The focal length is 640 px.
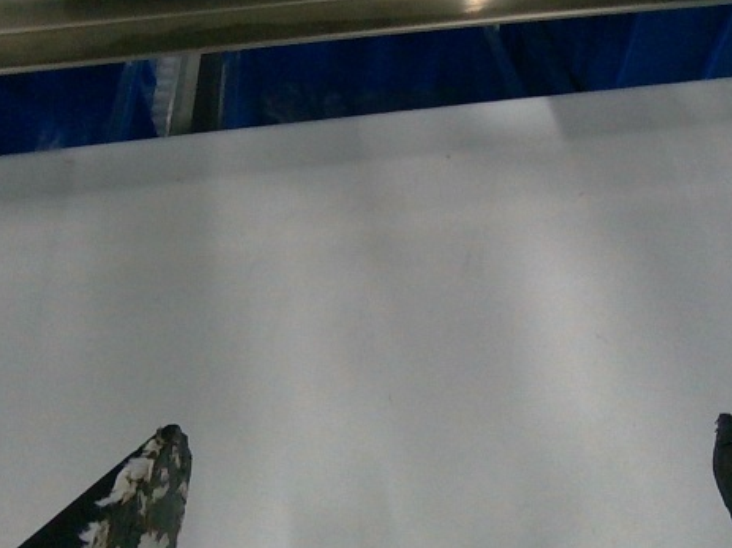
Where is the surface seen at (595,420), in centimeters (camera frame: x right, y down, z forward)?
(9.2, 5.9, 24.9)

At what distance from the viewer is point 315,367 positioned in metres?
0.267

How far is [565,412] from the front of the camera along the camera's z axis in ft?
0.826

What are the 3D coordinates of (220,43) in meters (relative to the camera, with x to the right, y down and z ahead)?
(-0.058, -0.092, 0.262)

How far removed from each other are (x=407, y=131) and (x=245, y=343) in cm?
14.1

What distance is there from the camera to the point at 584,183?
0.314 meters

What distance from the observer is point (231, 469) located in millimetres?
246

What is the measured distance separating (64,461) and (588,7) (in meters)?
0.279

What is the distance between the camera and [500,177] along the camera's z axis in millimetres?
317

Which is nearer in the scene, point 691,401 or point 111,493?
point 111,493

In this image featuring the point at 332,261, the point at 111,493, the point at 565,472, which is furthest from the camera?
the point at 332,261

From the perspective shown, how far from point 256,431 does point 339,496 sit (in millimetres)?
42

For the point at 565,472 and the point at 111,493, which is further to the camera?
the point at 565,472

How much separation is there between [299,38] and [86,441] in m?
0.182

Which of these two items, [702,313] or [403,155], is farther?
[403,155]

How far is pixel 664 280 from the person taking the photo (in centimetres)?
28.3

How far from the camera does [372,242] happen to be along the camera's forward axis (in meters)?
0.300

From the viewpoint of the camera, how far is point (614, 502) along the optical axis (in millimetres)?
232

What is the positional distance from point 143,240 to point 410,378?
143 millimetres

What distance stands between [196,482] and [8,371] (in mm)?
98

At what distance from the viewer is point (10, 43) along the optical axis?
255mm

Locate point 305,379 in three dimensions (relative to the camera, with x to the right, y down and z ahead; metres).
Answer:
(-0.025, 0.044, 0.265)

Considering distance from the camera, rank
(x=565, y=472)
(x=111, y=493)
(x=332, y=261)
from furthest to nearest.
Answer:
(x=332, y=261) > (x=565, y=472) > (x=111, y=493)
